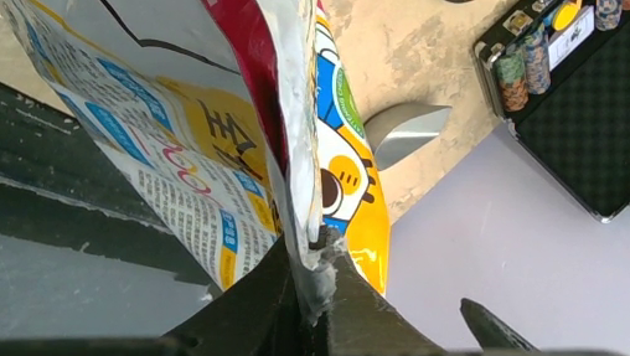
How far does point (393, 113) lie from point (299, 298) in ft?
1.84

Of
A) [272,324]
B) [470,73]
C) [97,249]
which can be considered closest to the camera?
[272,324]

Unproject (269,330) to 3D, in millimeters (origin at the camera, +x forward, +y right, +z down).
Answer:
(78, -6, 22)

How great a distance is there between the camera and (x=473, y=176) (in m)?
0.92

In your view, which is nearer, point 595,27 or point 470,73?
point 470,73

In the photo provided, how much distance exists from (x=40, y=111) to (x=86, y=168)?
0.07m

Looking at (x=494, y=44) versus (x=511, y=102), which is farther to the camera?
(x=511, y=102)

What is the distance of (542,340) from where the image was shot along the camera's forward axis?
0.80m

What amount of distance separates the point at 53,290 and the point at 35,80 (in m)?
0.23

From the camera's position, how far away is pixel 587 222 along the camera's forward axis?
0.82m

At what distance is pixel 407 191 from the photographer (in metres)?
0.86

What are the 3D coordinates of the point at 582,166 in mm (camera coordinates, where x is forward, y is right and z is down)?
(798, 412, -17)

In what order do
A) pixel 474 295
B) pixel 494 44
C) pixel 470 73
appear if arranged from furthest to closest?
pixel 474 295, pixel 470 73, pixel 494 44

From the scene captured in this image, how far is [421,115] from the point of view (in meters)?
0.65

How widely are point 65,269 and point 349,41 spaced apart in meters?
0.34

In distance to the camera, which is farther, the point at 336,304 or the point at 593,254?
the point at 593,254

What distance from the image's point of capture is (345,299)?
9.2cm

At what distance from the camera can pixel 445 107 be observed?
673 millimetres

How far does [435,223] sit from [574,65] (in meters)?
0.34

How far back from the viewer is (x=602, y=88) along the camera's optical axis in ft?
2.62

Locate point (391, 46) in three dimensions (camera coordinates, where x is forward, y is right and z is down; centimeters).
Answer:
(55.9, 8.2, -14.1)

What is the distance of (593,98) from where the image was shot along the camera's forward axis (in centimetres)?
80.1

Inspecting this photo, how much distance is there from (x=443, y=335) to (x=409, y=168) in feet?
0.93
